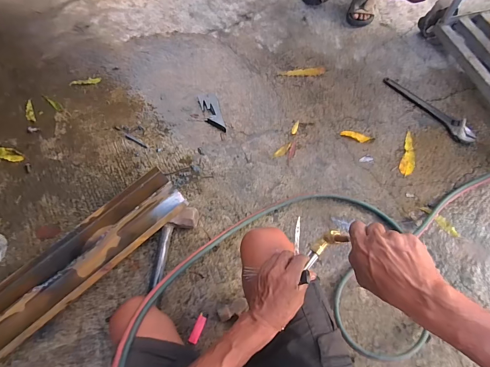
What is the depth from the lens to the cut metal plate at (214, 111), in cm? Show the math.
Edges: (210, 94), (224, 132)
Physical size across the view ~ 15.4 cm
Size in the image = sqrt((224 - 210)**2 + (132 - 94)**2) = 40 px
Focal length ~ 290 px
Depth = focal length * physical size / size in the image = 290 * 15.4 / 40 = 111.7 cm
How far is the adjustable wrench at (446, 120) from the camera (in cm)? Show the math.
Edges: (387, 77), (470, 143)
Physical size across the view ~ 39.8 cm
Size in the image = sqrt((470 - 387)**2 + (143 - 77)**2) = 106 px
Depth = focal length * physical size / size in the image = 290 * 39.8 / 106 = 108.9 cm
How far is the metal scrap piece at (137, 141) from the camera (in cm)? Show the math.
Edges: (124, 134), (147, 147)
Physical size across the view ~ 9.5 cm
Size in the image = sqrt((147 - 124)**2 + (147 - 134)**2) = 26 px
Depth = focal length * physical size / size in the image = 290 * 9.5 / 26 = 106.0 cm
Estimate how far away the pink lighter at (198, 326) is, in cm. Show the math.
Edges: (204, 313), (191, 344)
Physical size across the view ~ 8.9 cm
Size in the image = sqrt((204 - 191)**2 + (344 - 313)**2) = 34 px
Depth = focal length * physical size / size in the image = 290 * 8.9 / 34 = 75.9 cm
